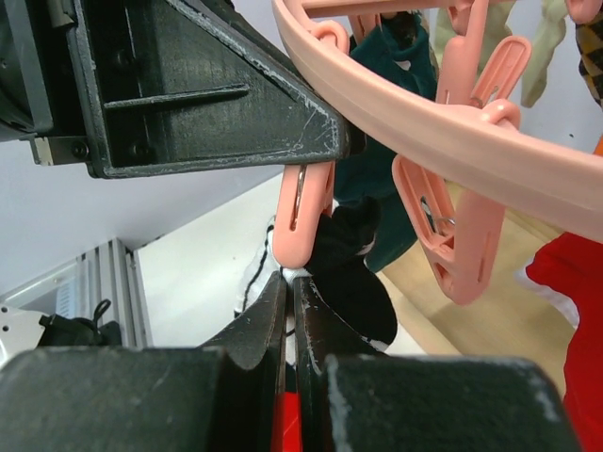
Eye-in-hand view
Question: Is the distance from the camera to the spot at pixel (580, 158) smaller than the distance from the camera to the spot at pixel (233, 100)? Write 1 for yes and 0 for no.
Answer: 1

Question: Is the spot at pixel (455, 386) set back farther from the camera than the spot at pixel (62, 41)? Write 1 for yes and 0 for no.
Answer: 0

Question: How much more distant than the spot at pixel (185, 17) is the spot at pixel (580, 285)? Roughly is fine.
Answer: Approximately 0.14 m.

